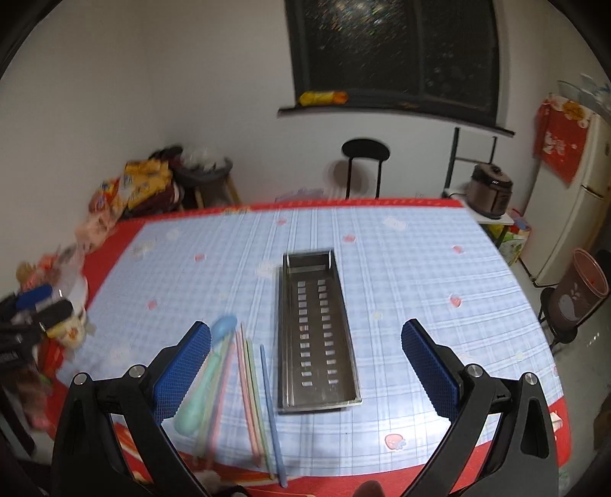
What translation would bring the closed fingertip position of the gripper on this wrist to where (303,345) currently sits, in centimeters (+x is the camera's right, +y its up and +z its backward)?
(-0.2, -10.5, -22.0)

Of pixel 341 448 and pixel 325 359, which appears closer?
pixel 341 448

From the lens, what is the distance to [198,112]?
3.557 feet

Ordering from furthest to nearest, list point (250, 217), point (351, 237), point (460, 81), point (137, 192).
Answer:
point (460, 81)
point (137, 192)
point (250, 217)
point (351, 237)

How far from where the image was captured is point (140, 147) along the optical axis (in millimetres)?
972

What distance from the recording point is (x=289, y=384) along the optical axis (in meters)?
0.29

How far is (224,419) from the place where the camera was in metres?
0.26

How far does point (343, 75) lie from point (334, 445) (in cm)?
150.5

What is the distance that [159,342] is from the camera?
357 millimetres

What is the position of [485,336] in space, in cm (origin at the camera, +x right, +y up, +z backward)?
(32.0, -14.5, -30.2)

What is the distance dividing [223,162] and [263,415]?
3.768ft

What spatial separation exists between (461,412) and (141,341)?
0.50 m

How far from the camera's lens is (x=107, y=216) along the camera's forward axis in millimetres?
683

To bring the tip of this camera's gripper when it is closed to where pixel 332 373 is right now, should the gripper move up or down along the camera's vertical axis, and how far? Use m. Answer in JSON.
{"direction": "down", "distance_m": 0.136}

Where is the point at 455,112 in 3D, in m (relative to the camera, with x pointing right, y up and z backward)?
(0.954, 0.894, -1.052)

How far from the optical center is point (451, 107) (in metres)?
1.07

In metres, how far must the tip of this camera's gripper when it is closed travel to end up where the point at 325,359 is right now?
0.23

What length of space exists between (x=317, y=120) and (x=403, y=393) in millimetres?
1275

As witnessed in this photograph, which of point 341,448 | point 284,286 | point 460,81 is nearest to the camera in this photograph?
point 341,448

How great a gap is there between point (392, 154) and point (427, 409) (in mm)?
1334

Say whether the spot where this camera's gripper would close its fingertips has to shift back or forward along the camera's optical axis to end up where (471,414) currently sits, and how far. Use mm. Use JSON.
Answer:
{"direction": "back", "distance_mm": 87}

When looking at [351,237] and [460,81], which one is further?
[460,81]

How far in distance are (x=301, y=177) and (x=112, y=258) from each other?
1.10m

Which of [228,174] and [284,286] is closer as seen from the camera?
[284,286]

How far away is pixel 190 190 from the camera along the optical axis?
112.9cm

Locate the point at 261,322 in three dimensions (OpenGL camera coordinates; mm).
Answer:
(-73, -117, -388)

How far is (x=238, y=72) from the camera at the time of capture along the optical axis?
948 millimetres
